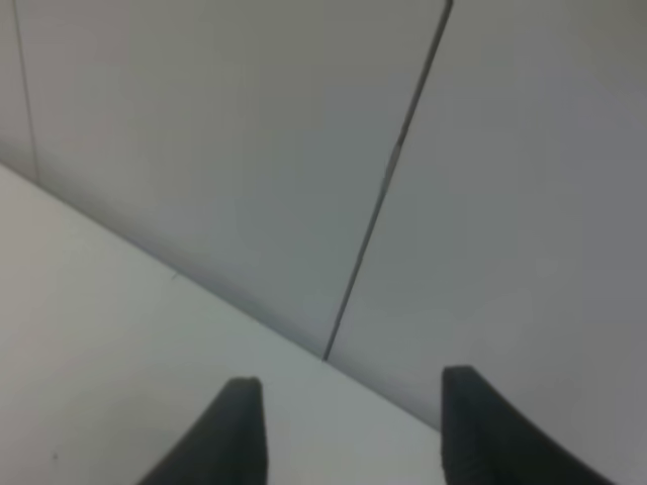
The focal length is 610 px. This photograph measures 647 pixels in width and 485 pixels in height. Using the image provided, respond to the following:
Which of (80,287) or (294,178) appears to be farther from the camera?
(80,287)

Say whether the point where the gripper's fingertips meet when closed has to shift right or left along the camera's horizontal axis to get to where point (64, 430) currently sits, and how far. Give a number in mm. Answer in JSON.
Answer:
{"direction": "left", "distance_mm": 214}

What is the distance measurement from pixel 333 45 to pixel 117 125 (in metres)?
0.267

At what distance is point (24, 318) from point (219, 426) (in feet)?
1.771

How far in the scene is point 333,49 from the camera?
39.6 centimetres

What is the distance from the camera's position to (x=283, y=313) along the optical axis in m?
0.618

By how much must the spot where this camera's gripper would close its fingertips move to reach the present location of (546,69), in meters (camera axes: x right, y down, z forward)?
(0.115, -0.122, 0.211)

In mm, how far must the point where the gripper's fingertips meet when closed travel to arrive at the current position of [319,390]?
474

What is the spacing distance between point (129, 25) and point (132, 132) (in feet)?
0.361

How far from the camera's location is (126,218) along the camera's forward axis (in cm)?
66.8

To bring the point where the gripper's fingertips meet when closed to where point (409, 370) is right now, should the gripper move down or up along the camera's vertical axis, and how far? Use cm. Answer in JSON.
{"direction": "down", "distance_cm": 8.5}

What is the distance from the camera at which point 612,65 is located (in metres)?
0.313

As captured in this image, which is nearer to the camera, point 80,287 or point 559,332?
point 559,332

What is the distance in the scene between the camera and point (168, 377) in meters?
0.556

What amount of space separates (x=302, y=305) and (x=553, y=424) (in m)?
0.241

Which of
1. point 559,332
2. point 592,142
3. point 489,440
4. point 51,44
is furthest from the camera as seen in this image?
point 51,44

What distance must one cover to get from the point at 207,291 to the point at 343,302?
16.1 centimetres

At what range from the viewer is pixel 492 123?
0.366 m

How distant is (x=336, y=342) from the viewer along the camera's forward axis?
591 millimetres

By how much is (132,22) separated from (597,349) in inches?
16.53

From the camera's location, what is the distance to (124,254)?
0.648 meters

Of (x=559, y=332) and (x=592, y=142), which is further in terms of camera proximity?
(x=559, y=332)

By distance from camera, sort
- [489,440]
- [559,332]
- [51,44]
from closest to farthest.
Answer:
[489,440]
[559,332]
[51,44]

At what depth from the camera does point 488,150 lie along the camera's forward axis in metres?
0.378

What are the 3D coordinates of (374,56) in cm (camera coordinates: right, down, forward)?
(3.0, -11.6, 38.2)

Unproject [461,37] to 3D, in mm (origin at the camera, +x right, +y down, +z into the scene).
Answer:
(75, -114, 345)

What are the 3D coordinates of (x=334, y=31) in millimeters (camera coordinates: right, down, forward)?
(5, -133, 389)
